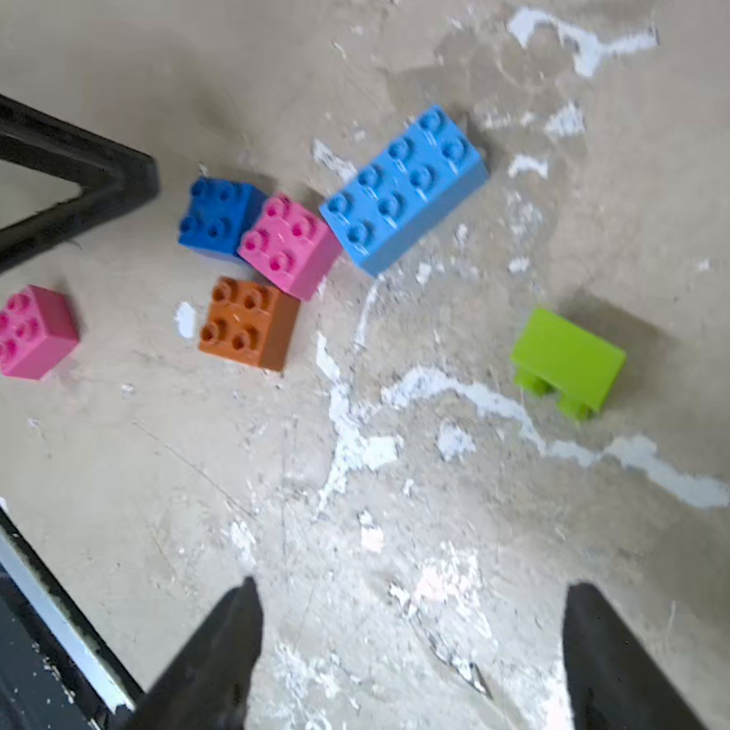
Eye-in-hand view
As far as I can tell, the lime brick is 176 mm from the camera.
Width-wise, the lime brick comes in at 22 mm.
Measured along its longest side, the lime brick is about 31 mm.
